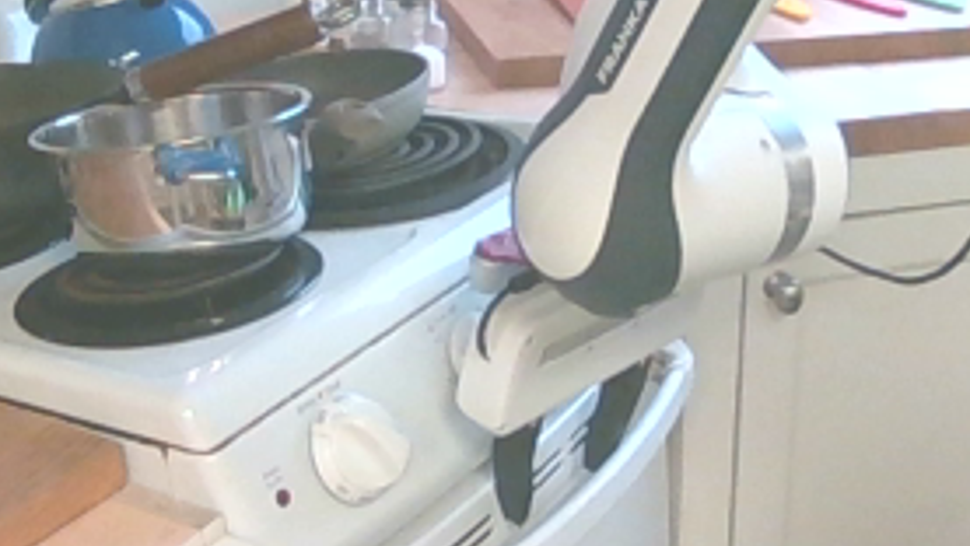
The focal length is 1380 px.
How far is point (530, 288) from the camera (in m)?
0.778
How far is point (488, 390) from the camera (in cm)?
77.7
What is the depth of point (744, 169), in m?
0.654
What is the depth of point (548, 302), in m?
0.780
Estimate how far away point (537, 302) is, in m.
0.778
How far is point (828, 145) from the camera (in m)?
0.690
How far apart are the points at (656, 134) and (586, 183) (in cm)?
4.3
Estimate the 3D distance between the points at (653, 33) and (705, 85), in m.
0.035
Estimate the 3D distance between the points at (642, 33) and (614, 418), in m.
0.364
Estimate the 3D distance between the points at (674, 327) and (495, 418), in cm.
16.9
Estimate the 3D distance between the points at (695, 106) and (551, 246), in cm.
10.2
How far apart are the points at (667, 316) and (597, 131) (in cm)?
27.4
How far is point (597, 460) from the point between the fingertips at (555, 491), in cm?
4.1
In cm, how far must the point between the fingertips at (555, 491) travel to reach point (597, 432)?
5.0
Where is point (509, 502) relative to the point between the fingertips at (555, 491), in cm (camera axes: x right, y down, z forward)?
-3.1, 0.0, -4.1
